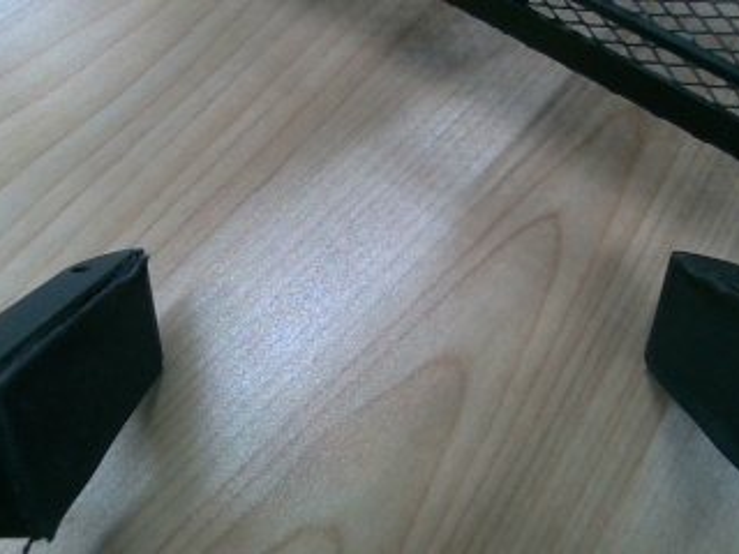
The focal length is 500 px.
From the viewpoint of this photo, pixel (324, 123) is 157 millimetres away.
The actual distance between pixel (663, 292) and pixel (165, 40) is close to 165 millimetres.
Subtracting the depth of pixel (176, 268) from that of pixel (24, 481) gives -73 millimetres.
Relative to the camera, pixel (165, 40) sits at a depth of 166 millimetres.
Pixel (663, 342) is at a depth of 102 millimetres.
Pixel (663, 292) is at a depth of 100 millimetres.
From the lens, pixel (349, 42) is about 168 millimetres away.
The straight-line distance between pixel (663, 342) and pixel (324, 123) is 111 millimetres.
